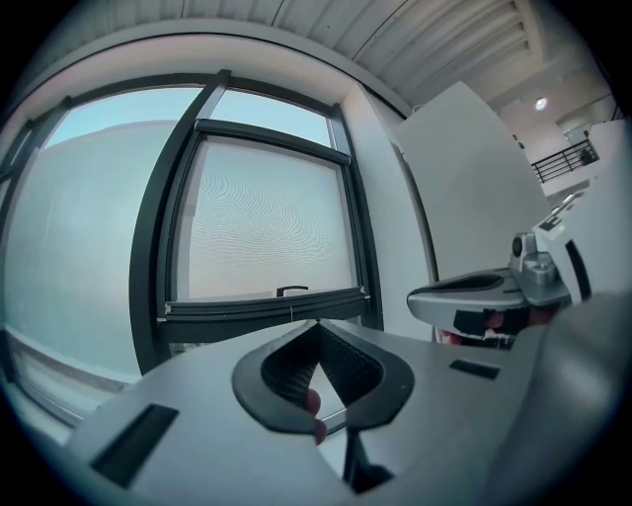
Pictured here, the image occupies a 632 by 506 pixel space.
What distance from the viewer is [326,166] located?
33.79 inches

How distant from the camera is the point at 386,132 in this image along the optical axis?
2.057 ft

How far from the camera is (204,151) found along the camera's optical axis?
535mm

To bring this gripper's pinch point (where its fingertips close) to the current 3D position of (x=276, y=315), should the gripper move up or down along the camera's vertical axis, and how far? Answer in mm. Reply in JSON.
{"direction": "down", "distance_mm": 180}

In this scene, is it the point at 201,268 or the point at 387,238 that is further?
the point at 387,238

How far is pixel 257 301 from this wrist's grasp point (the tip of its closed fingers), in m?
0.464

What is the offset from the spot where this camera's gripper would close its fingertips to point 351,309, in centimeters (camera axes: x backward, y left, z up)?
(-53.8, -15.3, -21.9)

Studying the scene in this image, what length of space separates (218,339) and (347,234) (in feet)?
2.416

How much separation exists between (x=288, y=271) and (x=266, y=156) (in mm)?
603

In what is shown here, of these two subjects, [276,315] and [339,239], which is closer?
[276,315]

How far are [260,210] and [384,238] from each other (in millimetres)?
589

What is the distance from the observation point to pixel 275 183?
68.0 cm

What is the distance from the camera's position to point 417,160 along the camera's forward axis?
0.496 meters

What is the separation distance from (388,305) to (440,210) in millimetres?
469

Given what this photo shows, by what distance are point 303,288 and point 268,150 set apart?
71.8 cm

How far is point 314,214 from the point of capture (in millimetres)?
746

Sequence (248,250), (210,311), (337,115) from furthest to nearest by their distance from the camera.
(337,115) > (248,250) > (210,311)

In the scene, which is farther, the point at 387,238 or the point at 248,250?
the point at 387,238

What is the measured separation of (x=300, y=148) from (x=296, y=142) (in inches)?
1.45

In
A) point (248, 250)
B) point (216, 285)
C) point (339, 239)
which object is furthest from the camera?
point (339, 239)

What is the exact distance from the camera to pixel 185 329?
0.348 metres

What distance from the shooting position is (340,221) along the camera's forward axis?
813 millimetres

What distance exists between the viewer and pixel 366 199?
0.787 meters

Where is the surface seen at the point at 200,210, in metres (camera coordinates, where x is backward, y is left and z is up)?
(-0.500, 0.460, 0.162)

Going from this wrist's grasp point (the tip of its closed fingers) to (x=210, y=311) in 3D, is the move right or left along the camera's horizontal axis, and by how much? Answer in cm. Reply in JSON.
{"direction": "left", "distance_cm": 34.9}

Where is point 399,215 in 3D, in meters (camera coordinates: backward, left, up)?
(-0.605, -0.371, 0.154)

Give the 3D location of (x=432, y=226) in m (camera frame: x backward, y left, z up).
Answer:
(-0.463, -0.425, 0.087)
